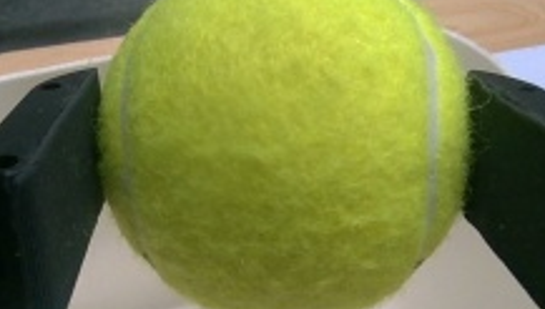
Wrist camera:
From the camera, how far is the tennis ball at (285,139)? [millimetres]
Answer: Roughly 81 millimeters.
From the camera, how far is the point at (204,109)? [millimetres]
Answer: Roughly 83 millimeters.
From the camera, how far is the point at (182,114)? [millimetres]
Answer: Roughly 85 millimeters.
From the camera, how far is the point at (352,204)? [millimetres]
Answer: Roughly 84 millimeters.
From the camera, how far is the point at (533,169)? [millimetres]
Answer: Roughly 87 millimeters.
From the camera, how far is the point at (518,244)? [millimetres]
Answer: Roughly 91 millimeters.
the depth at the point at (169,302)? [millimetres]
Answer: 253 millimeters or so.
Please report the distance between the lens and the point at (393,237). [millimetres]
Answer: Maybe 89 millimeters.
